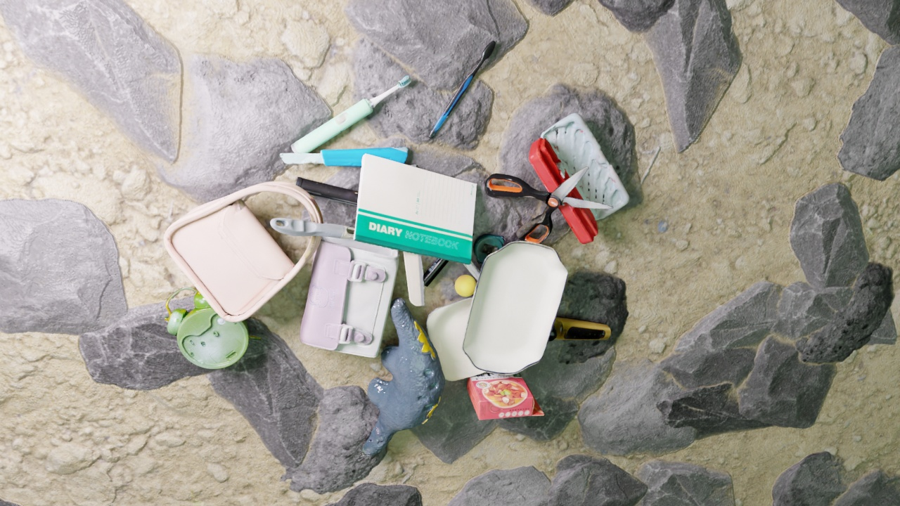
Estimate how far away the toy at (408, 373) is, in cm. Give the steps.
Opposite edges: (406, 305), (363, 452)
True size across the line of sight ≈ 28.5 cm
Apparent size = √((406 − 363)² + (452 − 305)²) = 153 px
Focal length ≈ 650 px
Distance from the camera = focal length × true size / apparent size = 650 × 28.5 / 153 = 121.1 cm
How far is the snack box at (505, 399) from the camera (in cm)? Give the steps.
Opposite edges: (468, 379), (543, 414)
True size across the line of sight ≈ 15.9 cm
Apparent size = √((543 − 468)² + (414 − 379)²) = 83 px
Distance from the camera = focal length × true size / apparent size = 650 × 15.9 / 83 = 124.5 cm
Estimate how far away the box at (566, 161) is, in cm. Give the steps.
Opposite edges: (548, 127), (604, 217)
True size across the line of sight ≈ 18.3 cm
Apparent size = √((604 − 548)² + (217 − 127)²) = 106 px
Distance from the camera = focal length × true size / apparent size = 650 × 18.3 / 106 = 112.2 cm
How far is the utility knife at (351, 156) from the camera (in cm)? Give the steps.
Opposite edges: (281, 160), (408, 155)
True size across the line of sight ≈ 20.9 cm
Apparent size = √((408 − 281)² + (160 − 155)²) = 127 px
Distance from the camera = focal length × true size / apparent size = 650 × 20.9 / 127 = 107.0 cm
